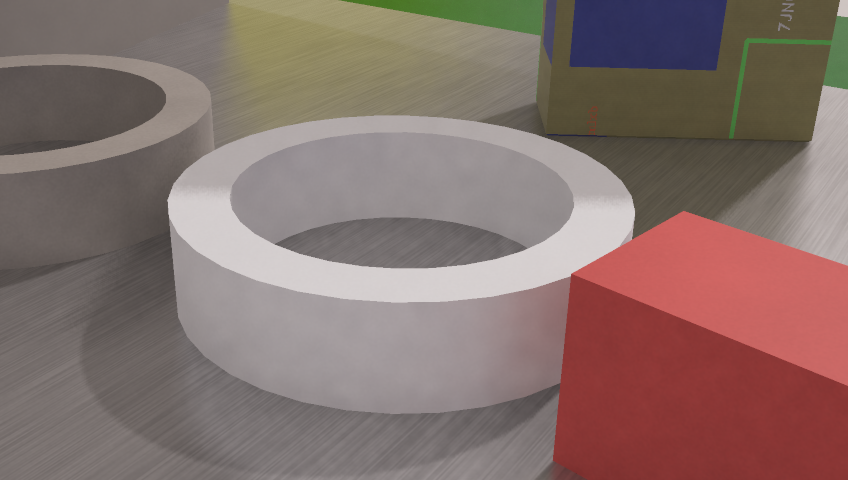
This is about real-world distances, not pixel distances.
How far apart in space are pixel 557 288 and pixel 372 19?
30.1 cm

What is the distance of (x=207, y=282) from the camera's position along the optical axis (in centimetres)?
19.9

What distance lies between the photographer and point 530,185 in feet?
0.823

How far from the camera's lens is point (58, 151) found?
244mm

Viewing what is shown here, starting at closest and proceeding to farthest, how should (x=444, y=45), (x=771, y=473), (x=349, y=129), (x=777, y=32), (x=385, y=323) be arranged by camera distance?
(x=771, y=473)
(x=385, y=323)
(x=349, y=129)
(x=777, y=32)
(x=444, y=45)

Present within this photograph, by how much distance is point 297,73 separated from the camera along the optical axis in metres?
0.389

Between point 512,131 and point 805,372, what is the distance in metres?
0.135

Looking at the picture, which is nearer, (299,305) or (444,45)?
(299,305)

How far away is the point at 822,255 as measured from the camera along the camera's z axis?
0.258 m

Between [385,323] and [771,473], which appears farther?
[385,323]

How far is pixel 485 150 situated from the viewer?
25.8cm

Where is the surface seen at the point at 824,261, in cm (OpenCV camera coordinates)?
(6.7, 0.4, 17.1)

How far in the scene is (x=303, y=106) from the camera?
35.4 centimetres

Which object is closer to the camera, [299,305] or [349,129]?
[299,305]

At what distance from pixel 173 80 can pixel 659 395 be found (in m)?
0.189

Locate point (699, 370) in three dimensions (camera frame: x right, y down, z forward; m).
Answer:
(0.041, 0.020, 0.153)

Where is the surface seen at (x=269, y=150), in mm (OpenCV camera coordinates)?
(-37, -22, 248)

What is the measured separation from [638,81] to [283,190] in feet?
0.428

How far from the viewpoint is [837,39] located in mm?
3992

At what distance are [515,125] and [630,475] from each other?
0.189 m

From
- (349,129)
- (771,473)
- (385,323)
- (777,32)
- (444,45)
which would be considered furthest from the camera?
(444,45)

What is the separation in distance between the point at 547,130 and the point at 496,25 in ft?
12.541

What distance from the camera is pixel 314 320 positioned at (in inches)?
7.33
